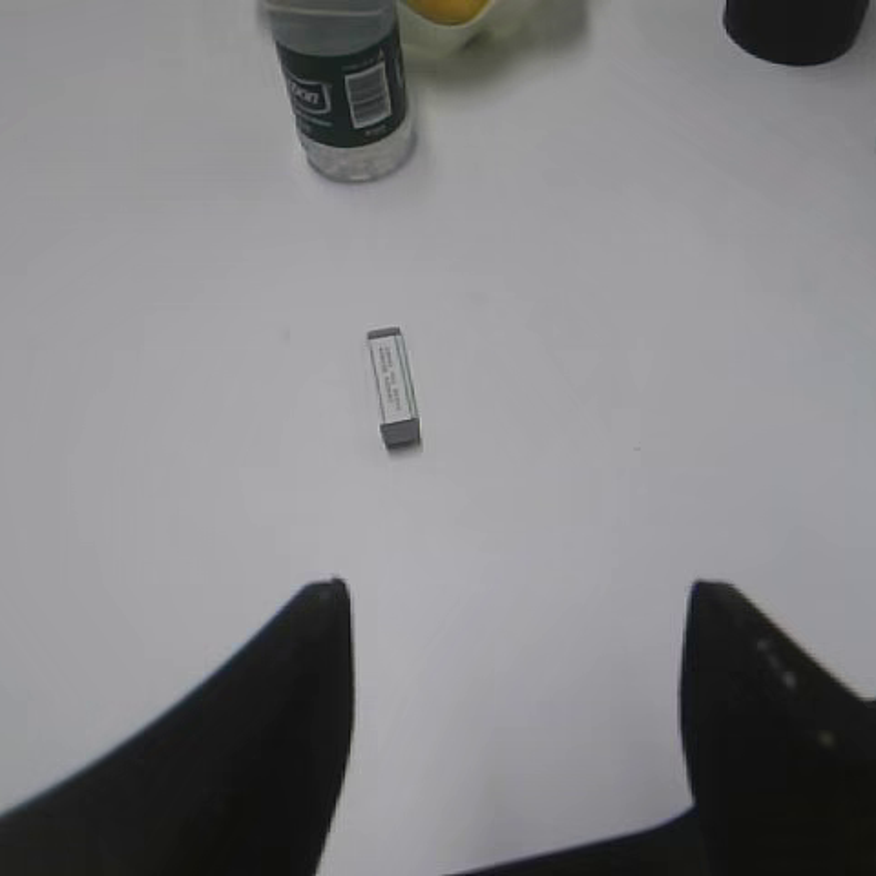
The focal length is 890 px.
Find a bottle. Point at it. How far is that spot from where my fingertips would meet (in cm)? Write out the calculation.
Where the fingertips would meet: pixel (517, 651), depth ≈ 12.0 cm
Bottle: pixel (338, 46), depth ≈ 38.8 cm
Ahead = object depth − fingertip depth = 38.8 − 12.0 = 26.8 cm
Right of the fingertips ≈ -7.2 cm
Down from the fingertips ≈ -18.9 cm
Distance = √(ahead² + right² + down²) = √(26.8² + (-7.2)² + (-18.9)²) = 33.6 cm
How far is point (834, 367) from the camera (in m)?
0.387
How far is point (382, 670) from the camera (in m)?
0.315
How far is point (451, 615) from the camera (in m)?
0.326
